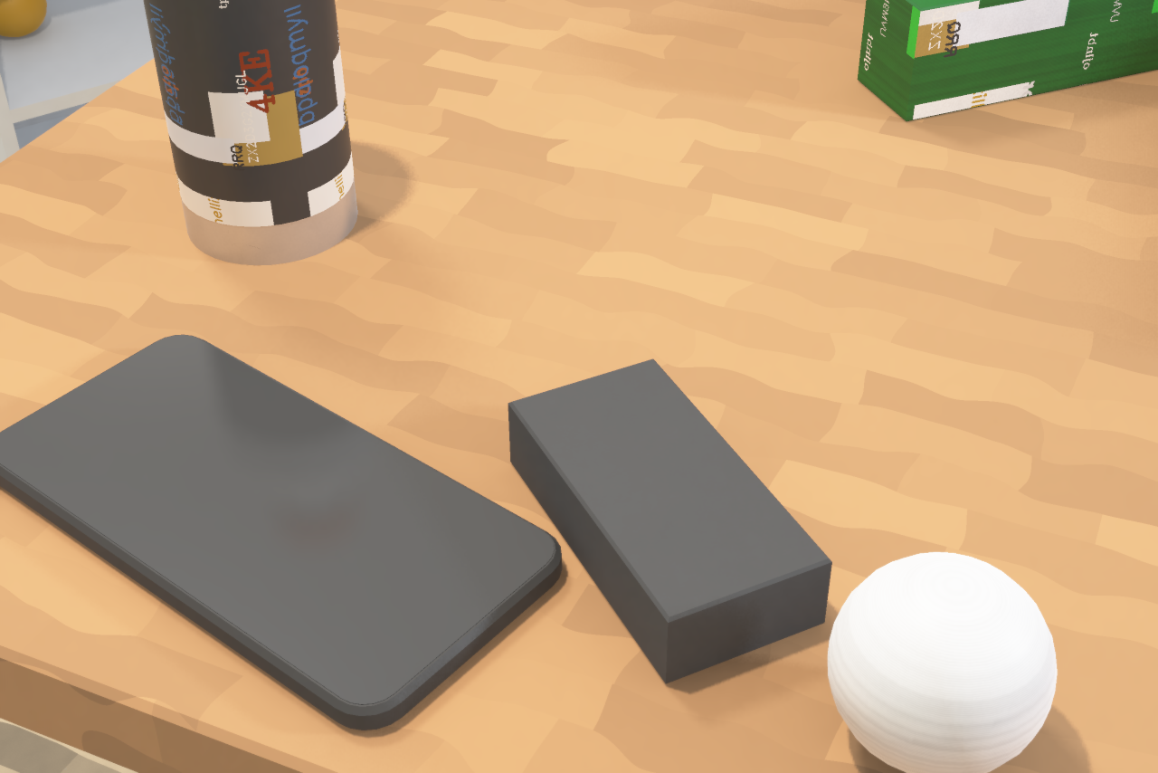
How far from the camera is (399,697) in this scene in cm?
36.1

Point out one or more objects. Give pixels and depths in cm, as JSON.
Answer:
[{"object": "box", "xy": [668, 519], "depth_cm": 38.5}, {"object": "phone", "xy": [280, 526], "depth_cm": 40.5}]

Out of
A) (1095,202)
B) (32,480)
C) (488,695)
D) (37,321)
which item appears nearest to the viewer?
(488,695)

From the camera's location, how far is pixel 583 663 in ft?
1.240

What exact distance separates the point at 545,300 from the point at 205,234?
11.6 centimetres

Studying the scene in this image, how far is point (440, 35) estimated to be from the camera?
0.654 metres

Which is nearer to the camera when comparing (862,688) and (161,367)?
(862,688)

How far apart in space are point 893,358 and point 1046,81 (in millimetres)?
191

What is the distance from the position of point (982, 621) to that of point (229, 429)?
216 millimetres

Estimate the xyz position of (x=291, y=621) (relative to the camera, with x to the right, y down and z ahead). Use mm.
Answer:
(-69, 57, 379)

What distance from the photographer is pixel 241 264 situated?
1.698 feet

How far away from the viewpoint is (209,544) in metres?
0.400

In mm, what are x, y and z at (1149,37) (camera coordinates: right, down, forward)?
(223, -136, 611)

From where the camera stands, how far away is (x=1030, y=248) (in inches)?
20.54

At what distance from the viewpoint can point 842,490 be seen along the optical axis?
0.427 m

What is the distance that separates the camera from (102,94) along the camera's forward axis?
614mm

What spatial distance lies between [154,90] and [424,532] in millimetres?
292

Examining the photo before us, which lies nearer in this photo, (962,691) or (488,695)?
(962,691)
